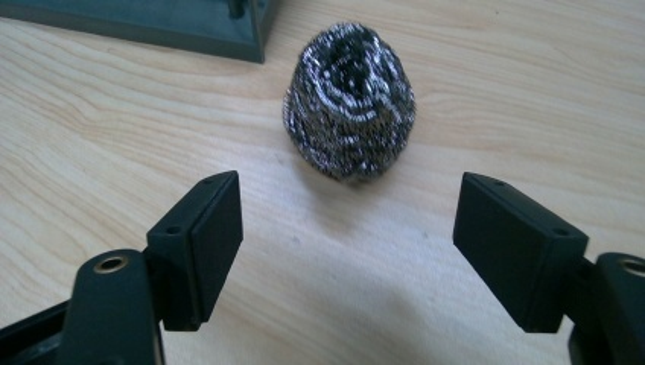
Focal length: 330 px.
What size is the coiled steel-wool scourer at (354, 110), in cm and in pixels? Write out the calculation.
Physical size ≈ 5.8 cm
Edges: (299, 55), (399, 155)
Size in pixels = √((399 - 299)² + (155 - 55)²) = 141 px
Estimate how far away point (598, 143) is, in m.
0.17
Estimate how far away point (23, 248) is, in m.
0.14
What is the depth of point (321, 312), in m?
0.13
